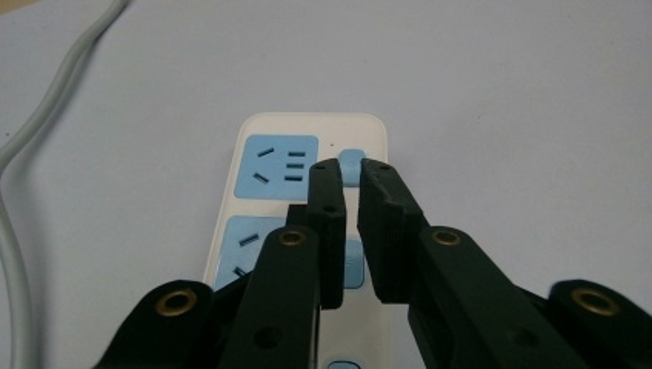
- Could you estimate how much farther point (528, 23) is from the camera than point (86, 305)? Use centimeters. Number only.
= 7
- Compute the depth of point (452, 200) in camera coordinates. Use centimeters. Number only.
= 16
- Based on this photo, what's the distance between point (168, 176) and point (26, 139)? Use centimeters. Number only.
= 9
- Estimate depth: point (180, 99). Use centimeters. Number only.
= 21
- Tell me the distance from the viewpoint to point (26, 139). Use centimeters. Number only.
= 20
